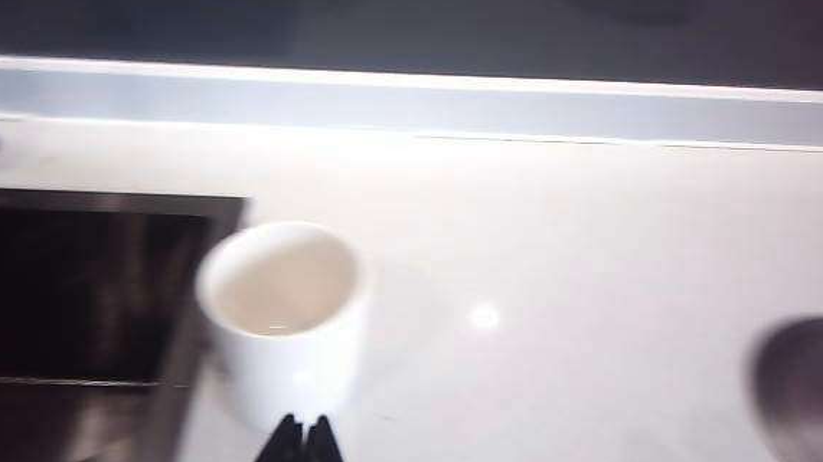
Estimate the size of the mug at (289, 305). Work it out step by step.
Physical span ≈ 11.4 cm
Opposite edges: (261, 225), (328, 414)
Span in the image = sqrt((328 - 261)^2 + (414 - 225)^2) = 201 px
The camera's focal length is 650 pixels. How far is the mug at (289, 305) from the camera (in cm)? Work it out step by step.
Distance = focal length * physical span / span in the image = 650 * 11.4 / 201 = 36.9 cm
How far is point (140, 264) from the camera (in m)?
0.465
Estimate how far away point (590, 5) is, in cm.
56.0
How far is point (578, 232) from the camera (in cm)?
51.3
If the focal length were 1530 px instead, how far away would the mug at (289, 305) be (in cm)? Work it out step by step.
Distance = focal length * physical span / span in the image = 1530 * 11.4 / 201 = 86.8 cm
